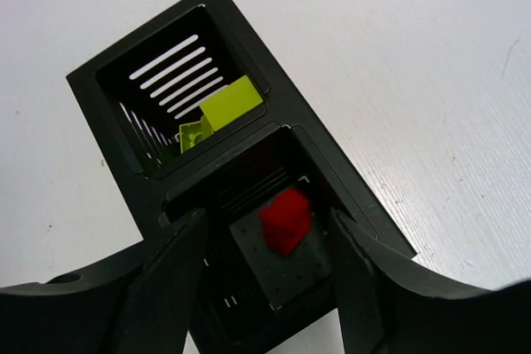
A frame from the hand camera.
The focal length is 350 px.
Which side of the photo, top or bottom, should a crop start from so that the lime bricks disappears before the red brick seen at [286, 218]? -> top
Using screen coordinates where y increases downward, is the dy needed to move a cursor from the red brick seen at [286, 218] to the lime bricks negative or positive? -> negative
